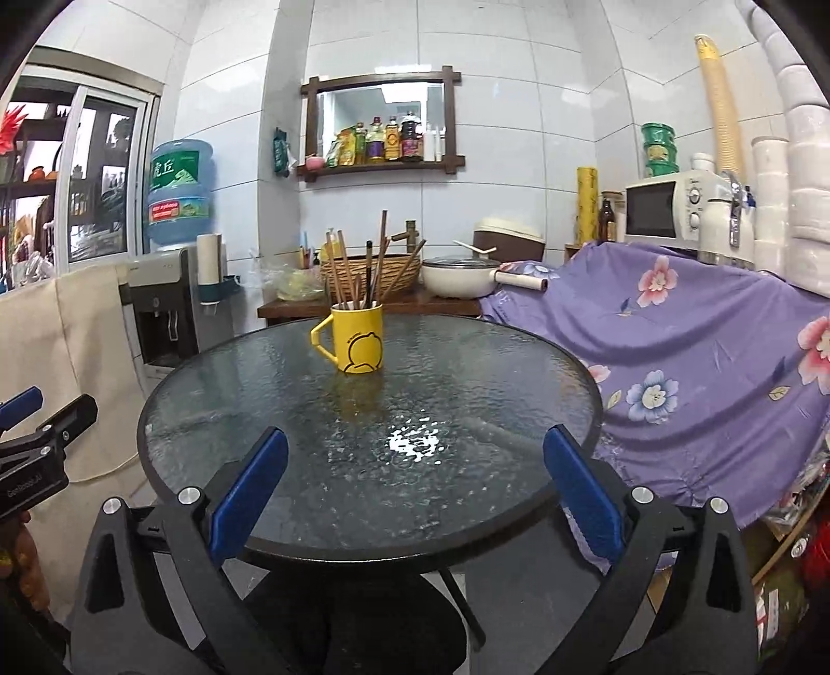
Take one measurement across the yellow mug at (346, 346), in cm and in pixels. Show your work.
Real size ≈ 10.7 cm
Edge pixels: (345, 308), (347, 373)
Size in the image = √((347 - 345)² + (373 - 308)²) = 65 px
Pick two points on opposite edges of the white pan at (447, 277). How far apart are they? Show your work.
Real size ≈ 12.5 cm
Edge pixels: (484, 296), (485, 259)
Size in the image = √((485 - 484)² + (296 - 259)²) = 37 px
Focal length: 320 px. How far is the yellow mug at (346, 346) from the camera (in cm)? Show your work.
Distance from the camera = focal length · real size / size in the image = 320 · 10.7 / 65 = 52.7 cm
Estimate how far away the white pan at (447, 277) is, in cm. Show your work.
Distance from the camera = focal length · real size / size in the image = 320 · 12.5 / 37 = 108.1 cm
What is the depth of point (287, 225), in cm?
129.3
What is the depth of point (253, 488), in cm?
8.0
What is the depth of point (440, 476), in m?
0.279
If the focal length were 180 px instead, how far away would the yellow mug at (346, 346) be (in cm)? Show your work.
Distance from the camera = focal length · real size / size in the image = 180 · 10.7 / 65 = 29.6 cm
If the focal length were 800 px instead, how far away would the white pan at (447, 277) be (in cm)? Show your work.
Distance from the camera = focal length · real size / size in the image = 800 · 12.5 / 37 = 270.3 cm
